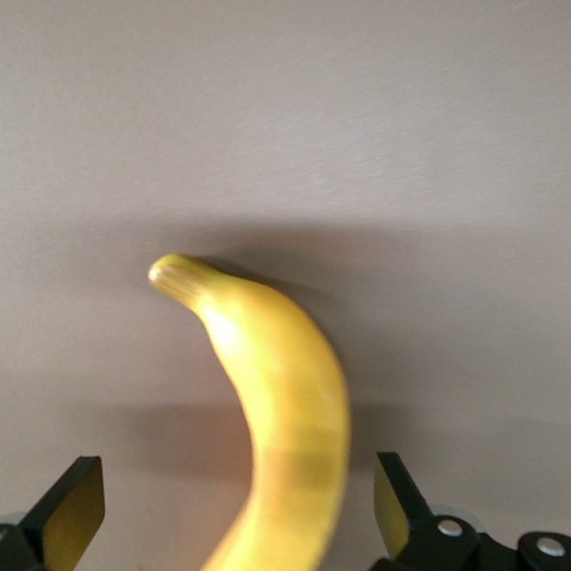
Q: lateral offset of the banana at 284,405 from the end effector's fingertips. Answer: 0.016 m right
